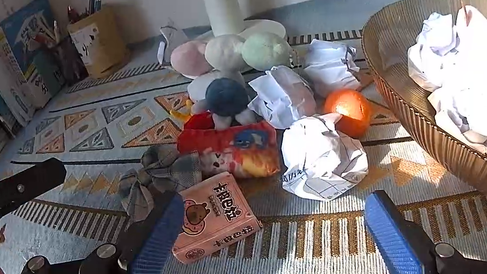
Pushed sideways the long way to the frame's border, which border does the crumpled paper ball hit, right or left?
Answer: Left
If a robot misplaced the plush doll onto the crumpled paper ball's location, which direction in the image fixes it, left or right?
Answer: Left
